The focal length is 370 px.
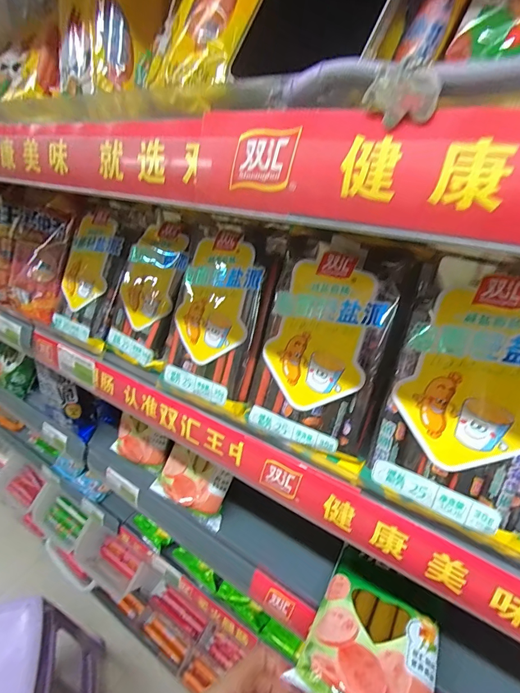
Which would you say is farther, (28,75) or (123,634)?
(123,634)

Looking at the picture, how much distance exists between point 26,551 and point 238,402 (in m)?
1.60

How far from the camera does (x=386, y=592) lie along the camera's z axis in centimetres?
41.2

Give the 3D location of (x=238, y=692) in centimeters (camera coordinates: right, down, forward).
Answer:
(-2.0, 31.5, 33.6)

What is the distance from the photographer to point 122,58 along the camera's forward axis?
0.972 feet

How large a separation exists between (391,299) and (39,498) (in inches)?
45.81

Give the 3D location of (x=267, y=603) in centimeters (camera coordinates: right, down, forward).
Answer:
(0.9, 32.1, 46.0)

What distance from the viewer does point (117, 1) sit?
0.937 feet

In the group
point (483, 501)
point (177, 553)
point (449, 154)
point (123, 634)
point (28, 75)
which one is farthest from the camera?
point (123, 634)

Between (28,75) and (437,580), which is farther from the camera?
(28,75)

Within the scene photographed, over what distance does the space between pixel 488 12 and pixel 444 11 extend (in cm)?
2.1

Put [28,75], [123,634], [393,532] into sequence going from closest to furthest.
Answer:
[393,532] → [28,75] → [123,634]

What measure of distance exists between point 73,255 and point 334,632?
1.680 ft

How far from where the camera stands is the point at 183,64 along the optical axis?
225mm

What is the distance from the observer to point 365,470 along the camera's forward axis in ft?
0.94

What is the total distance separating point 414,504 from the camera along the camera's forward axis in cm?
26.5

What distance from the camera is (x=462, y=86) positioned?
13.8 centimetres

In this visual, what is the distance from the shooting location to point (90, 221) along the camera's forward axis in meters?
0.46

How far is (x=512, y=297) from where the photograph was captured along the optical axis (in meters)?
0.24

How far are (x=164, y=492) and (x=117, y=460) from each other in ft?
0.34

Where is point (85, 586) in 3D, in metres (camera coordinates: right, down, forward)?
(-0.529, 0.725, 1.114)

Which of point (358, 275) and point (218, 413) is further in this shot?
point (218, 413)

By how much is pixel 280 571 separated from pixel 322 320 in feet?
1.26
